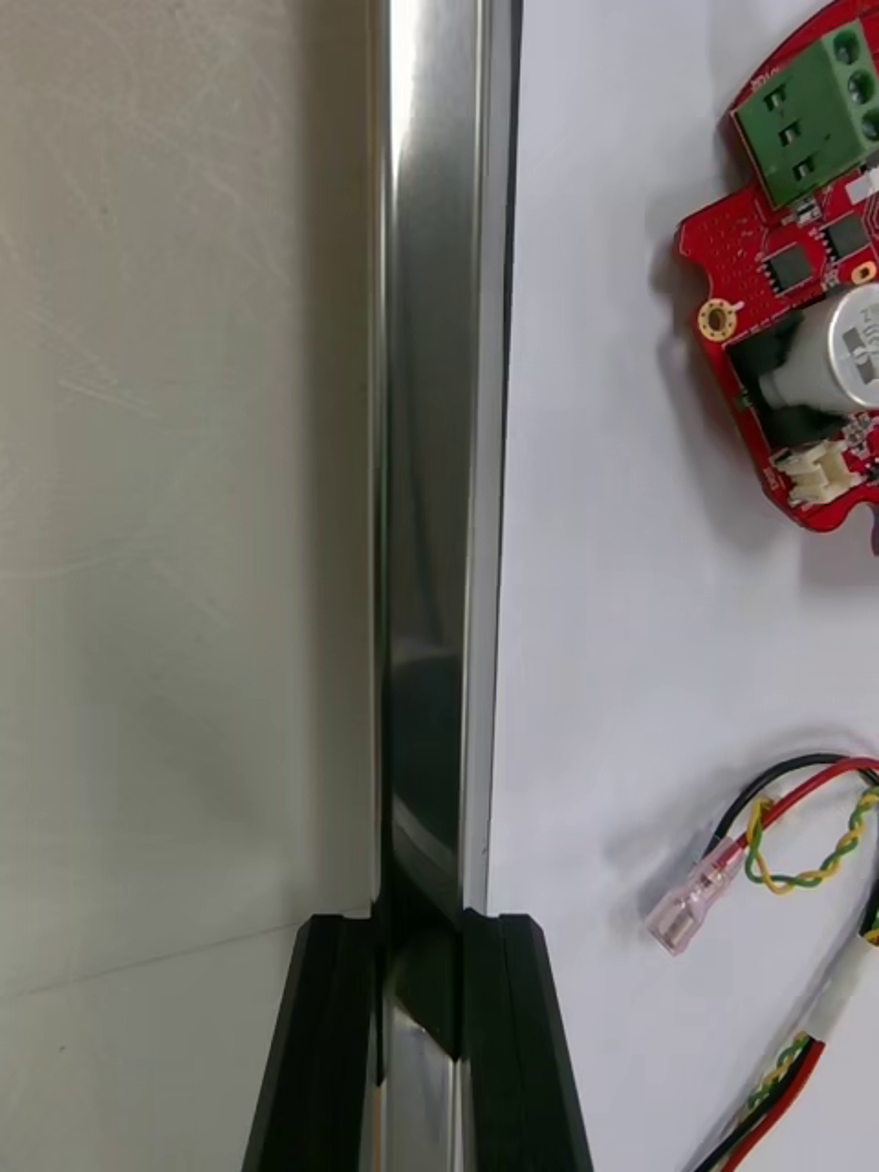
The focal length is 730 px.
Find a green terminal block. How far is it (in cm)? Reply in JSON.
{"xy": [824, 112], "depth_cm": 10.4}
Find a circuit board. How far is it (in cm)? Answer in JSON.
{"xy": [751, 262], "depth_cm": 11.1}
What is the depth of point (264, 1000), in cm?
12.1
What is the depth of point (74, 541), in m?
0.098
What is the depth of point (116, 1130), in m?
0.120
